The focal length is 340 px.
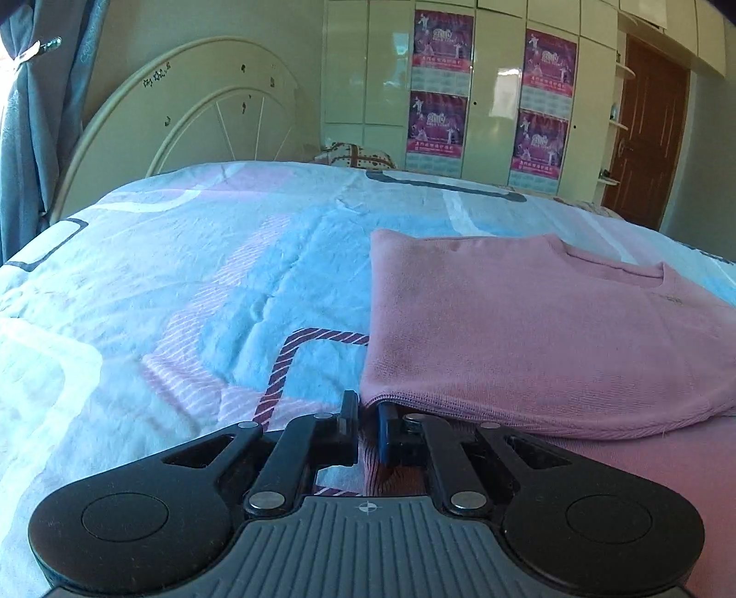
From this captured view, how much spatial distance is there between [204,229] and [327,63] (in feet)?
7.360

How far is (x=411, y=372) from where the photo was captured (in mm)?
160

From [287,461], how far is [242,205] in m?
0.344

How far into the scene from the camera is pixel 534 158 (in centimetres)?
205.0

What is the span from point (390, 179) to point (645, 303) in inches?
14.78

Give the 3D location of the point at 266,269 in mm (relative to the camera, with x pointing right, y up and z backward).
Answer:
(-78, 38, -253)

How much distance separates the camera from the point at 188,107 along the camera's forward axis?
2.443ft

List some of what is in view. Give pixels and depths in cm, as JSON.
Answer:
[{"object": "white headboard", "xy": [197, 106], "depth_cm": 78.1}, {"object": "pink sweater", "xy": [529, 331], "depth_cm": 19.1}]

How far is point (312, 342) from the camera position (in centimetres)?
19.5

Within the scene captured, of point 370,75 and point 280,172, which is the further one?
point 370,75

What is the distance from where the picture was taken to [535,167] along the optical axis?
6.837 feet

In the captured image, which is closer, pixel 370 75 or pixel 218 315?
pixel 218 315

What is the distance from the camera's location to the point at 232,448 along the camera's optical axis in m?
0.078

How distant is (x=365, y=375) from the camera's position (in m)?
0.161

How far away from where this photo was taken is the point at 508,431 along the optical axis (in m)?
0.091

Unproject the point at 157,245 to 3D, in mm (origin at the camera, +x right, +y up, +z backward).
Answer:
(-196, 69, -271)

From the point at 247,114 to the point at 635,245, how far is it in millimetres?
1278

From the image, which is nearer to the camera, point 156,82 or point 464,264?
point 464,264
